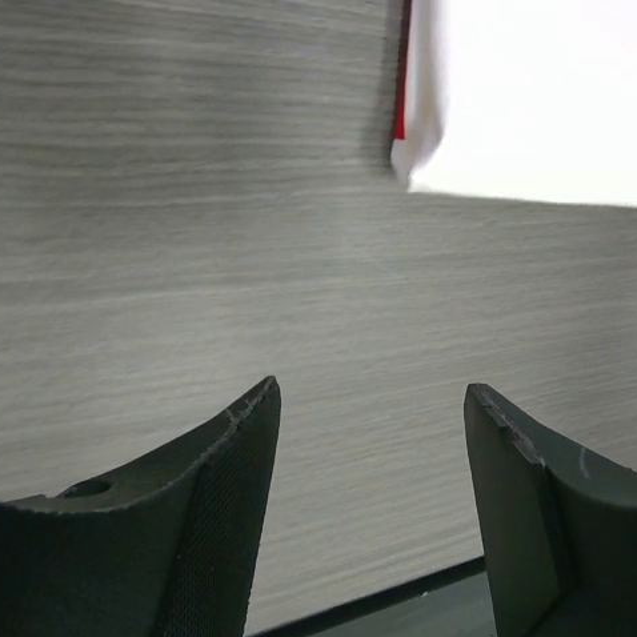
Q: How far forward is the white fabric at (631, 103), measured from the fingertips along where the gripper points in millimetres? Reply in plain English.
A: Along the gripper's pointing direction, the white fabric lies ahead of the fingertips by 136 mm.
Q: Is the gripper to the left of the white fabric in the image?
A: Yes.
